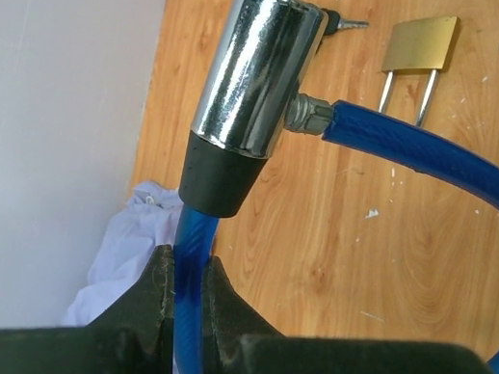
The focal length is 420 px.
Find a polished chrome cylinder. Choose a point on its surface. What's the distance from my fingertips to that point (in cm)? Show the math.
Where the fingertips would meet: at (190, 260), depth ≈ 14.9 cm
Polished chrome cylinder: at (268, 42), depth ≈ 9.7 cm
Forward = object depth − fingertip depth = 9.7 − 14.9 = -5.2 cm
Right of the fingertips ≈ 1.8 cm
Down from the fingertips ≈ -5.7 cm
Distance = √(forward² + right² + down²) = √((-5.2)² + 1.8² + (-5.7)²) = 7.9 cm
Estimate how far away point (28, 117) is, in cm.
65.8
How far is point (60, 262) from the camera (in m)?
0.703
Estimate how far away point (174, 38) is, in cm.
74.0
